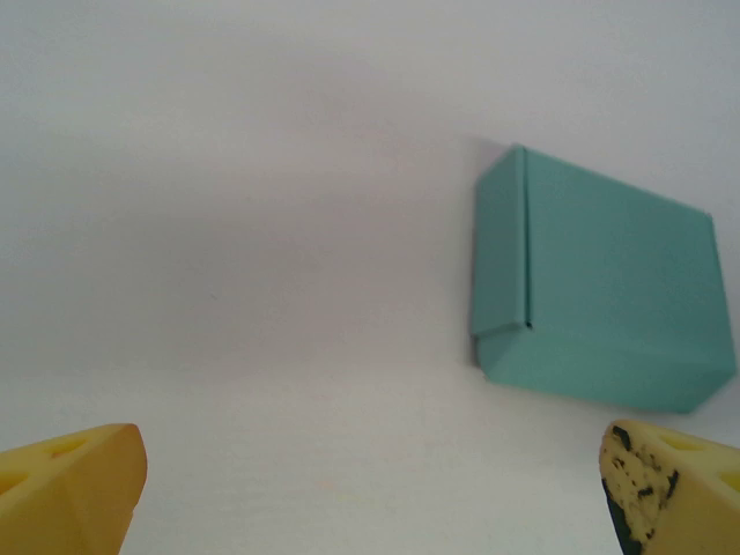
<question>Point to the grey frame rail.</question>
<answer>Not found.</answer>
<question>what's the real distance the point at column 516, row 502 to the point at column 646, row 332
Spell it out.</question>
<answer>Eleven centimetres.</answer>
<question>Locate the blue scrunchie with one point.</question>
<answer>No blue scrunchie visible.</answer>
<question>Tell me if the point at column 345, row 163 is nearer to the camera than 10 centimetres.</question>
<answer>No.</answer>
